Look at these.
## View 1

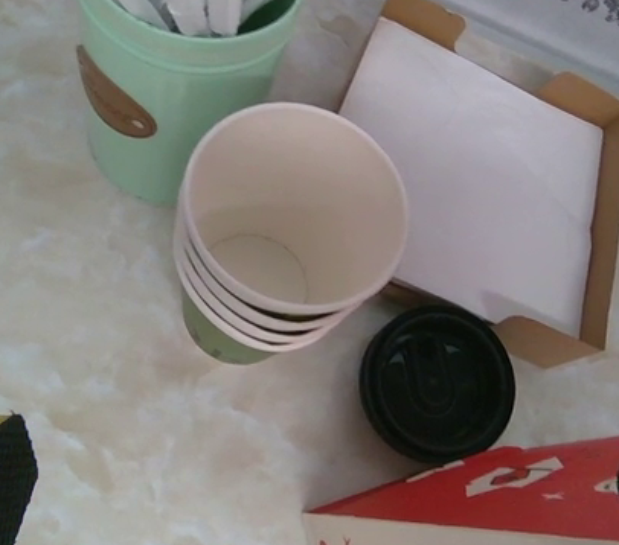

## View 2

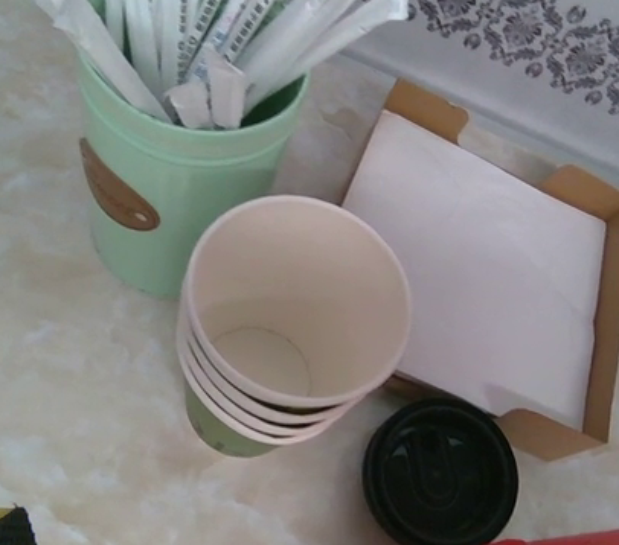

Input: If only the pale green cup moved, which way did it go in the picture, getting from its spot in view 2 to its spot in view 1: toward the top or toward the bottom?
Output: Toward the top
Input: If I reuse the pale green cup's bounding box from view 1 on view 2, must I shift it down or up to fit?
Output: Down
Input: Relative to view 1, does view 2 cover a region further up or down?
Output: Up
